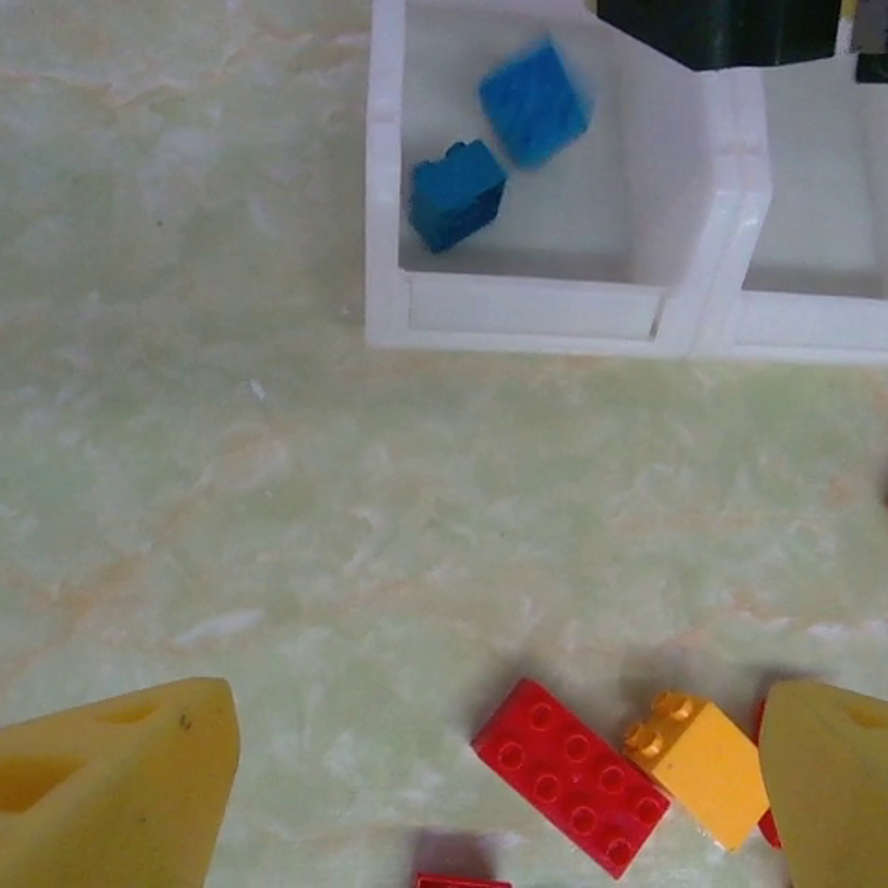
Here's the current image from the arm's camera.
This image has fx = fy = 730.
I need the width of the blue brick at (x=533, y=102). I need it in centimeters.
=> I'd say 3.6 cm.
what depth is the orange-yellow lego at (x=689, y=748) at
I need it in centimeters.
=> Estimated at 24.3 cm.
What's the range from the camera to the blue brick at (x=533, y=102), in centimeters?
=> Estimated at 29.2 cm.
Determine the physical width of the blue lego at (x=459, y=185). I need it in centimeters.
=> Looks like 4.1 cm.
